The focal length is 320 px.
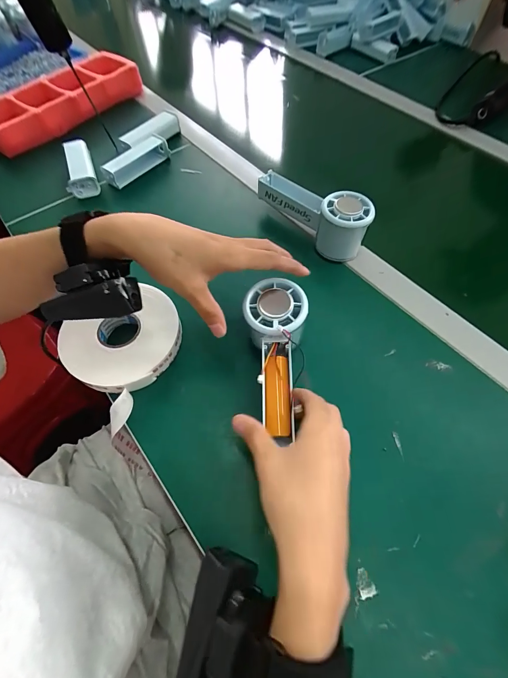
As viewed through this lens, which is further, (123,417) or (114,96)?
(114,96)

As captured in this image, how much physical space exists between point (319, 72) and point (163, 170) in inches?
16.18

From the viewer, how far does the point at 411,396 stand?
0.307 meters

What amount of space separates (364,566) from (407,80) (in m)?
0.902

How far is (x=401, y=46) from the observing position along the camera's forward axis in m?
0.684

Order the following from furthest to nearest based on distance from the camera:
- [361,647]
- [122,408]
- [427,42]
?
[427,42] → [122,408] → [361,647]

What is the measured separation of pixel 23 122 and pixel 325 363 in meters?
0.579

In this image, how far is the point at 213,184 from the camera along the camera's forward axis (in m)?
0.485

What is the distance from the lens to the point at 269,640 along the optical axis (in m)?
0.163

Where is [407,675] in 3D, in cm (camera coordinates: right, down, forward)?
(10.0, 21.9, 21.0)

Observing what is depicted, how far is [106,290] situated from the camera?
23.4 cm

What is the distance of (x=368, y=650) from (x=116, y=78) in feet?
2.679

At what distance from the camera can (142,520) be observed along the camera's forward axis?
0.384m

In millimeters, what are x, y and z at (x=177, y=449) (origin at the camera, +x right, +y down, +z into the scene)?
(-69, 98, 287)

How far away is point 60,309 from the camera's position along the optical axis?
245mm

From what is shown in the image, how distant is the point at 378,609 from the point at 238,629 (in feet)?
0.397

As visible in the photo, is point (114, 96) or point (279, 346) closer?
point (279, 346)

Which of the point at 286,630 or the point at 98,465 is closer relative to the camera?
the point at 286,630

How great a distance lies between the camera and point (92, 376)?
0.299 meters

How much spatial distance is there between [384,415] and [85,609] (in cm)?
27.4

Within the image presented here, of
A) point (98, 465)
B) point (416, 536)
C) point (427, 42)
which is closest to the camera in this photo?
point (416, 536)

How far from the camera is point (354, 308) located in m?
0.364

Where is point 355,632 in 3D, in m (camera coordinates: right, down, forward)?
(0.070, 0.202, 0.222)
